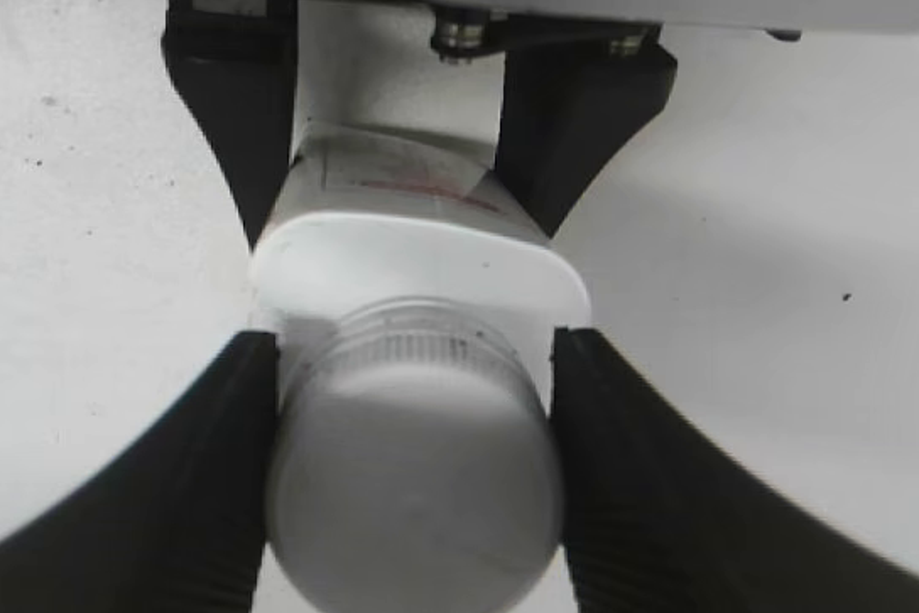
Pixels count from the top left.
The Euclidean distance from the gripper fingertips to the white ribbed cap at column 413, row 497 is 0.7 inches.
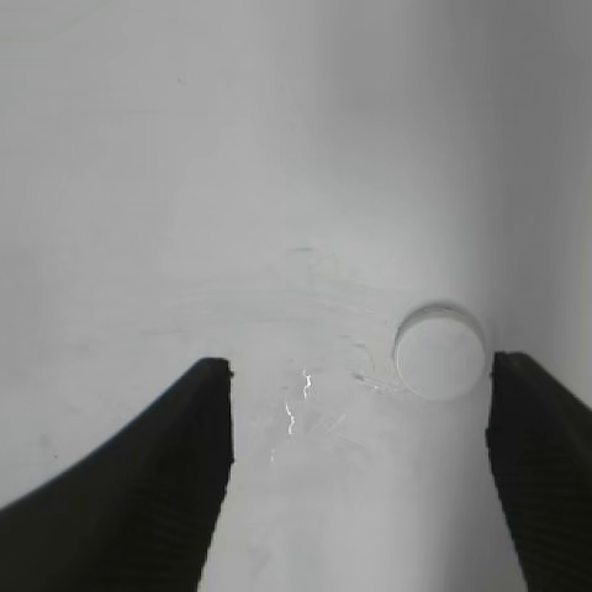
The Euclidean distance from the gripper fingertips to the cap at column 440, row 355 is 5.5 inches.
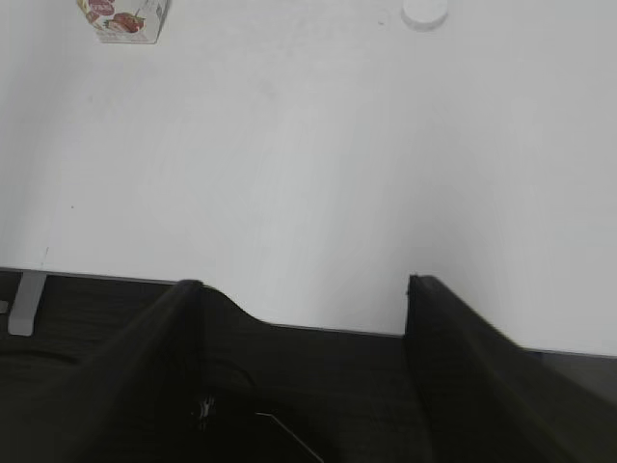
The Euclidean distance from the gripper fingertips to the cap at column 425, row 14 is 14.3 inches.
